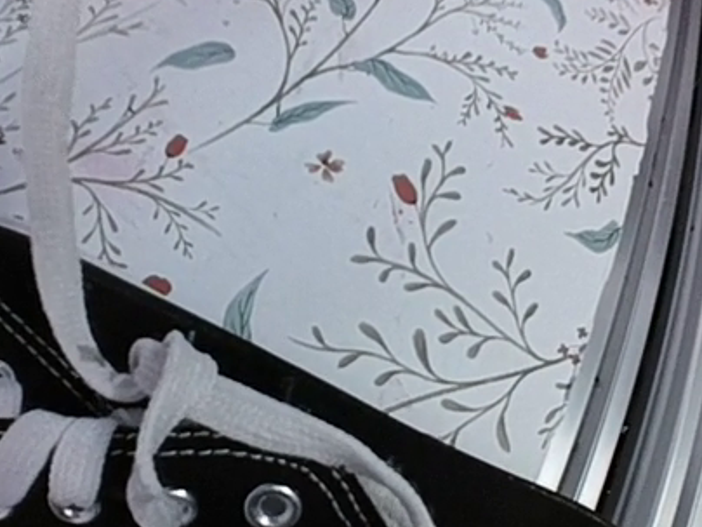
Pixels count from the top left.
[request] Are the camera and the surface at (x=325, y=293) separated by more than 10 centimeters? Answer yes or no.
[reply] yes
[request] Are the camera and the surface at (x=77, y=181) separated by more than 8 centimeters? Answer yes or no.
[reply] yes
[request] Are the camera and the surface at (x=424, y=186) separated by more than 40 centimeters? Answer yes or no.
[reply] no
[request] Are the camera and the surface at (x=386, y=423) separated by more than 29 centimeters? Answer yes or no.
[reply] no
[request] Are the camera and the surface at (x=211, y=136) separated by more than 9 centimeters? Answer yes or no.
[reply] yes
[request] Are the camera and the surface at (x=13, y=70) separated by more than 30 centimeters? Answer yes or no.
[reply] no
